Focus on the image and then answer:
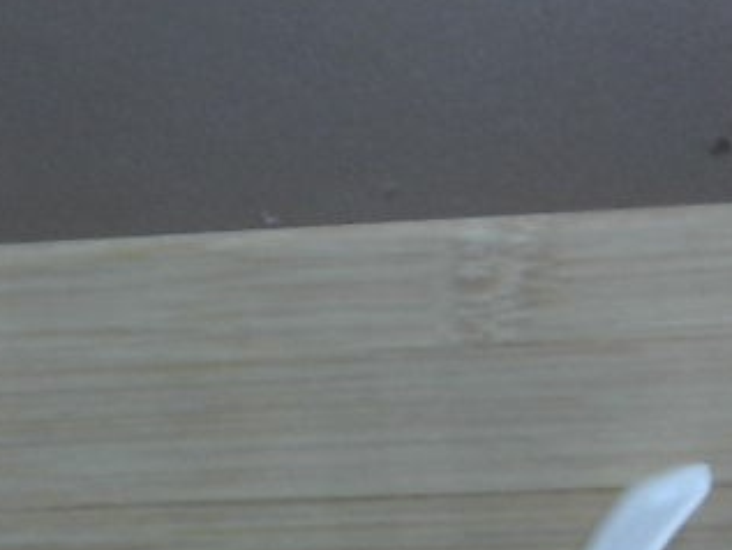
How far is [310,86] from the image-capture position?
18.5 cm

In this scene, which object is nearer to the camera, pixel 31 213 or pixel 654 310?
pixel 654 310

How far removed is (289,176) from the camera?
0.185 m

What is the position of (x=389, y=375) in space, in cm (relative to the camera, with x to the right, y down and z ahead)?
(0.4, 1.6, 16.6)

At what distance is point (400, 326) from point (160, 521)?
49mm

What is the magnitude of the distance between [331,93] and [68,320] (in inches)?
2.28

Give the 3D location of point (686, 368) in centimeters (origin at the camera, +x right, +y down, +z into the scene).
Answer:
(4.9, 1.4, 16.2)

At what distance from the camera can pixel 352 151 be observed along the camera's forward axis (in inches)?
7.26

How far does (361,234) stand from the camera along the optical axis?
168 mm

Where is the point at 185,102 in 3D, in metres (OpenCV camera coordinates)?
(-0.031, -0.030, 0.187)

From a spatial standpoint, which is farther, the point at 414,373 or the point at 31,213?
the point at 31,213

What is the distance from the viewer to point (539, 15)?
18.1 centimetres

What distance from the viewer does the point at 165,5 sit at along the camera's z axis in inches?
7.34

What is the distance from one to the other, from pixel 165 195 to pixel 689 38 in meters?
0.093

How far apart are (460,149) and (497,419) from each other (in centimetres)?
4.8

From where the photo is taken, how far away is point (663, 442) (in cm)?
16.2

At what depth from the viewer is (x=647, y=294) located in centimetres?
16.3

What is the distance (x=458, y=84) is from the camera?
0.599 ft

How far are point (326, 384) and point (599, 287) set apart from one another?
0.147ft

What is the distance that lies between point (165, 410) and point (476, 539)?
53mm

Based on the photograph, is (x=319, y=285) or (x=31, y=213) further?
(x=31, y=213)
